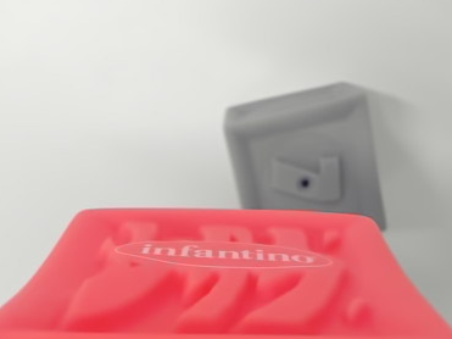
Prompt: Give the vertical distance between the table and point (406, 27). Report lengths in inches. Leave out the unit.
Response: 0

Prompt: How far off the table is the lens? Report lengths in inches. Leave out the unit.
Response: 11

